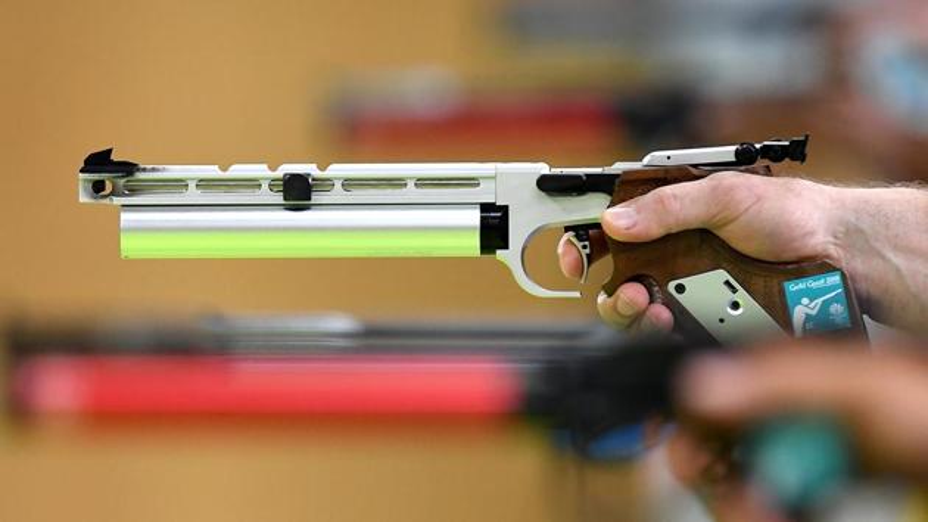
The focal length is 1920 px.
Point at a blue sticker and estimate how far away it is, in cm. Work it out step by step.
Position in the image: (818, 304)
Opposite edges: (787, 303), (846, 304)
Size in the image = sqrt((846 - 787)^2 + (304 - 303)^2) = 59 px
Physical size ≈ 3.0 cm
Distance = focal length * physical size / size in the image = 1920 * 3.0 / 59 = 97.6 cm
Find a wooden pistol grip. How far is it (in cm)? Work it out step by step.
Position in the image: (706, 258)
Opposite edges: (612, 205), (862, 323)
Size in the image = sqrt((862 - 612)^2 + (323 - 205)^2) = 276 px
Physical size ≈ 14.1 cm
Distance = focal length * physical size / size in the image = 1920 * 14.1 / 276 = 98.1 cm
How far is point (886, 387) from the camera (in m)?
0.586
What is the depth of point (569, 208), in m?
0.996
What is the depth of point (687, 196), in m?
0.973
